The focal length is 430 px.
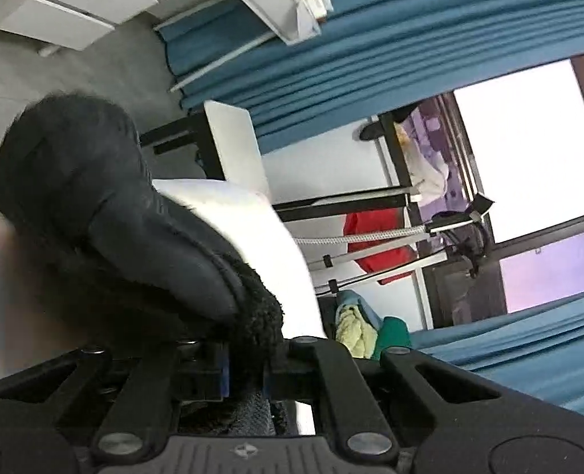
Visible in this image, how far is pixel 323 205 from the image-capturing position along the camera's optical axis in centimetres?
136.8

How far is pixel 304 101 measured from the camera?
208.1 centimetres

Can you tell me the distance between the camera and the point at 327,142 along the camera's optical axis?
218.2cm

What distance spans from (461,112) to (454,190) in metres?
0.437

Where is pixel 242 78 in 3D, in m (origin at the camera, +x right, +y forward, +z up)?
(-0.245, 2.092, 0.818)

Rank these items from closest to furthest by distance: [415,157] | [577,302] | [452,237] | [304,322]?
1. [304,322]
2. [452,237]
3. [577,302]
4. [415,157]

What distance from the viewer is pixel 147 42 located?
6.155 ft

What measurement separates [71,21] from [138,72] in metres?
0.725

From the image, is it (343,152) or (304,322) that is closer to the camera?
(304,322)

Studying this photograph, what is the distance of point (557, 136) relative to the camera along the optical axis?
2035mm

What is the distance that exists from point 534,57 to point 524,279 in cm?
119.3

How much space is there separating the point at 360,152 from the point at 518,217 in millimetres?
975

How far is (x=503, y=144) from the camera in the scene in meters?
2.137

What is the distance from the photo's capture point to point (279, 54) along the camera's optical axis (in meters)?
2.052

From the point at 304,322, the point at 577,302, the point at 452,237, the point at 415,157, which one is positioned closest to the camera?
the point at 304,322

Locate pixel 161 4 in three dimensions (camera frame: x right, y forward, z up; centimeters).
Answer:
(-64.7, 187.4, 119.0)

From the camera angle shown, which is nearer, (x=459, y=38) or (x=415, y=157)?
(x=459, y=38)

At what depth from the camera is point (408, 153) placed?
2.249m

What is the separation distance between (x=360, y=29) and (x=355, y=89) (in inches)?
12.71

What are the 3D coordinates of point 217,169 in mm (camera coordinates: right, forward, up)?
(-244, 1370, 221)

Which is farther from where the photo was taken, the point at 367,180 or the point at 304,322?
the point at 367,180

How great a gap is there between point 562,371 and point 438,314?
0.829 m

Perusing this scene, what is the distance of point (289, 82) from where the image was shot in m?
2.076
